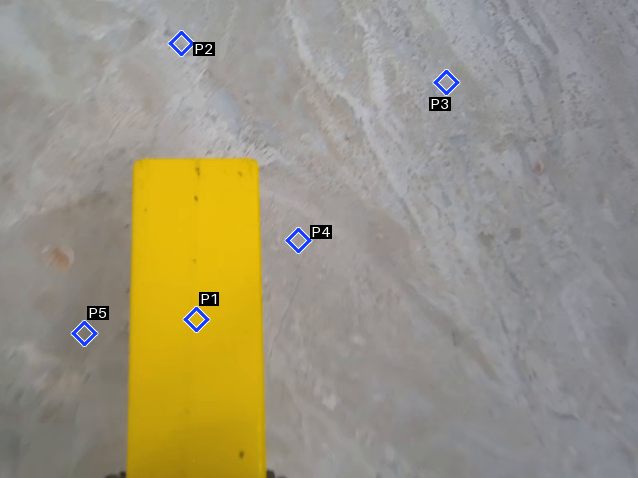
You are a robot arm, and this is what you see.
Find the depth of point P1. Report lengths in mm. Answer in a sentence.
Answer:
That's 94 mm.
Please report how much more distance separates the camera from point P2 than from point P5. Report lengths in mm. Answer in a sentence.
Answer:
My estimate is 43 mm.
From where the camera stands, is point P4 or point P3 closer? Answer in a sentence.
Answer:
Point P4 sits closer.
